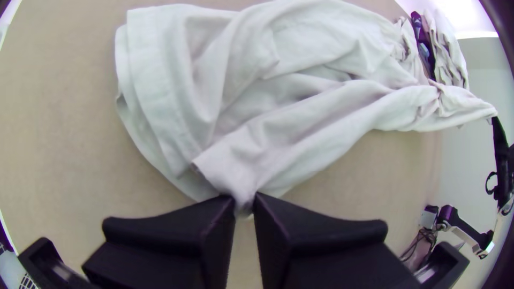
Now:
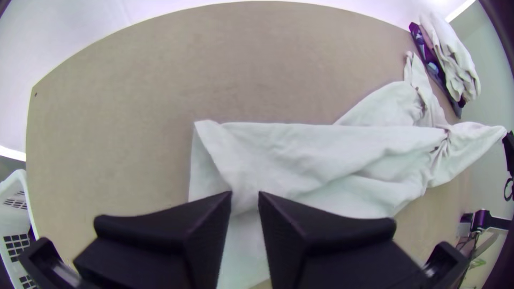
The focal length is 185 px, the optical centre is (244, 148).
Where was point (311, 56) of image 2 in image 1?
out of view
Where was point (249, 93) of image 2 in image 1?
out of view
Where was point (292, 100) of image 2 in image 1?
out of view
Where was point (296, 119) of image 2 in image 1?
out of view
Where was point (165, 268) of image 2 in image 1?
on the gripper
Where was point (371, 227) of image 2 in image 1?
on the gripper
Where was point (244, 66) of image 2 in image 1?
out of view
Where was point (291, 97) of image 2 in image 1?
out of view
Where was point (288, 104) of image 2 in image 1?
out of view
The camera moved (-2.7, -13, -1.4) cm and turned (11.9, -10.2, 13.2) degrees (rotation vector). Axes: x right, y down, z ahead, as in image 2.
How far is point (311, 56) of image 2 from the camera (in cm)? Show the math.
In image 1: out of view, so can't triangulate
Depth: about 20.1 cm
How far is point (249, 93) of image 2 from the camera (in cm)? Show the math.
In image 1: out of view, so can't triangulate
Depth: about 17.9 cm
